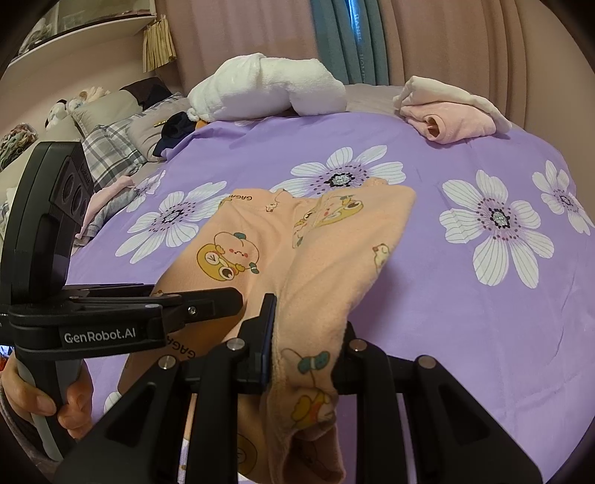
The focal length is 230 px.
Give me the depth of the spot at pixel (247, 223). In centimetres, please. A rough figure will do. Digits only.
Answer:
18
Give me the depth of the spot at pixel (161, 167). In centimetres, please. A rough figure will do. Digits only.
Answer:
68
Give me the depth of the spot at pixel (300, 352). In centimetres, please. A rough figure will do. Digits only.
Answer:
7
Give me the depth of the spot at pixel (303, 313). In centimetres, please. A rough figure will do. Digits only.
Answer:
8
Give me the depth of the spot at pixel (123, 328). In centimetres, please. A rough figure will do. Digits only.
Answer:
6
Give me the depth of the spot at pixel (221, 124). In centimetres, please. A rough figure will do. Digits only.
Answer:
57
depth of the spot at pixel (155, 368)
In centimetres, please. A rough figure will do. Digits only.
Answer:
6
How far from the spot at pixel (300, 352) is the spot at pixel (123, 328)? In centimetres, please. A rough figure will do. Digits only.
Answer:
7
